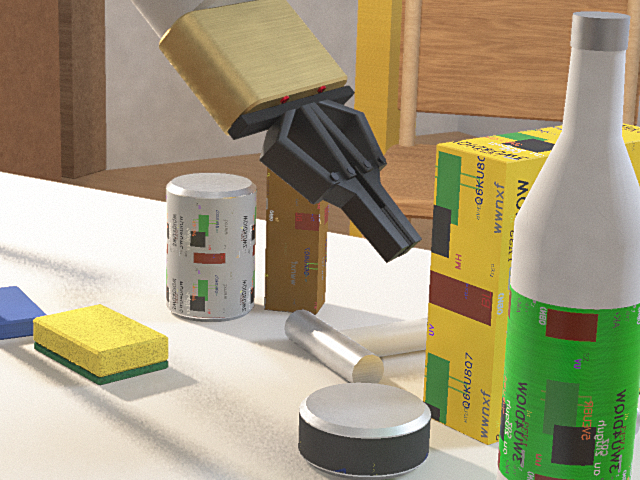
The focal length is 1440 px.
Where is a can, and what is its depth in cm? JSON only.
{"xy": [210, 246], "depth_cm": 116.1}
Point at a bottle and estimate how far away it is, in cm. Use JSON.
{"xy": [577, 284], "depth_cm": 76.4}
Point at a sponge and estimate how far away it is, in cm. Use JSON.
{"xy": [101, 344], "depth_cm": 105.1}
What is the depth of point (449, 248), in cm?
96.0
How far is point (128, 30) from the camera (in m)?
4.256
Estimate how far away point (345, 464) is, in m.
0.898
